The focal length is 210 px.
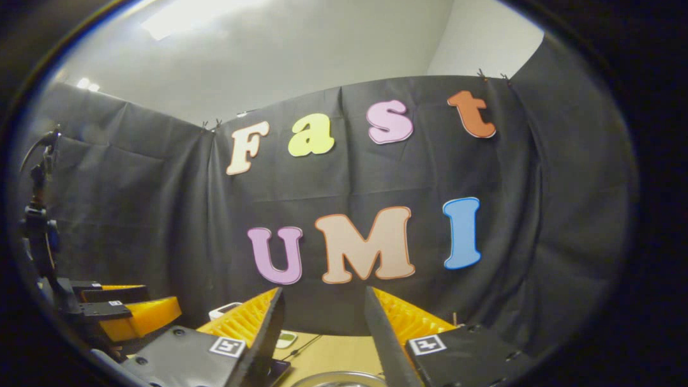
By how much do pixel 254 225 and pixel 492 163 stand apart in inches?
43.18

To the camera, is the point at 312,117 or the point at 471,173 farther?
the point at 312,117

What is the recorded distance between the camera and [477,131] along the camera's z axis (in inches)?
29.33

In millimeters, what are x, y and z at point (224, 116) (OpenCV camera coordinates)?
(-811, -623, 1154)

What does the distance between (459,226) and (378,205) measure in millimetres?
334

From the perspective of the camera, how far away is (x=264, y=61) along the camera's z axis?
40.56 inches

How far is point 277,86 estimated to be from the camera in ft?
3.978

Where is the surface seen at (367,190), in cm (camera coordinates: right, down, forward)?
(9.3, -1.3, 79.0)

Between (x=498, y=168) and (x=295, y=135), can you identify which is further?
(x=295, y=135)

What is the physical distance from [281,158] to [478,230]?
0.914m

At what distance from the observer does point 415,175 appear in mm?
764

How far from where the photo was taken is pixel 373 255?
0.733 meters

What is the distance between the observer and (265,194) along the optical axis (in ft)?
2.863

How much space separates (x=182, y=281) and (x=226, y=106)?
49.90 inches

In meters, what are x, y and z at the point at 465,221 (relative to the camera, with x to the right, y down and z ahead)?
(0.473, 0.117, 0.686)

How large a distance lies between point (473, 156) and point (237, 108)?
4.741 ft

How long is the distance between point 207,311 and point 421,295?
3.326 feet

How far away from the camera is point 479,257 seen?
647 millimetres

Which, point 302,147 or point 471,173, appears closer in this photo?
point 471,173

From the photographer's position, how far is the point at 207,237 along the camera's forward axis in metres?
0.830

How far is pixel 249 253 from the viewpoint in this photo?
2.695 feet
